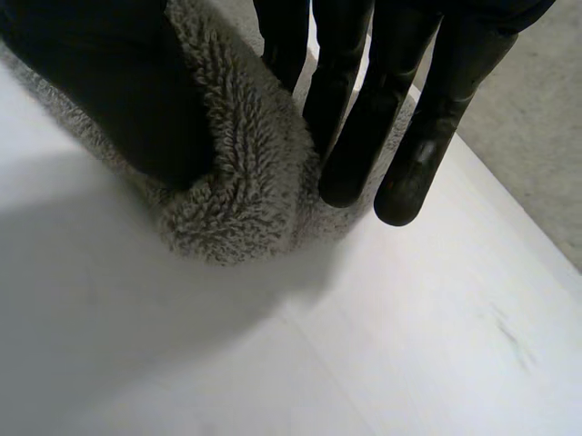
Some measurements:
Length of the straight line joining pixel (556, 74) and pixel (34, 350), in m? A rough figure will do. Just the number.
0.64

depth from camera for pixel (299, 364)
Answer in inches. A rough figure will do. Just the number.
5

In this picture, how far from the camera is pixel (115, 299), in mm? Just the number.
104

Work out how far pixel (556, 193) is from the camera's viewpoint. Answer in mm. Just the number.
525

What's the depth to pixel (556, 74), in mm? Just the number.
492

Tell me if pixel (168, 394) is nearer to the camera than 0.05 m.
no

